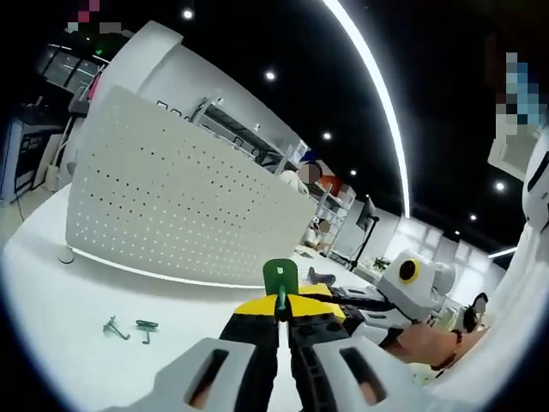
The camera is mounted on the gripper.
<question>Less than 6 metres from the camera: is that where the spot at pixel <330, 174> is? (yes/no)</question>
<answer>Yes.</answer>
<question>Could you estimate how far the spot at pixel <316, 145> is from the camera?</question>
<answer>4.16 metres.</answer>
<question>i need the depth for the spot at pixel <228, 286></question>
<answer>0.53 metres.</answer>
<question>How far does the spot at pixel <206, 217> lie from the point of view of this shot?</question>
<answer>0.41 metres.</answer>
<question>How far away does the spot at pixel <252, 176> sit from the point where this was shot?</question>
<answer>0.45 metres.</answer>
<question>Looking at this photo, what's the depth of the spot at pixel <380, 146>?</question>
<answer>3.05 metres.</answer>
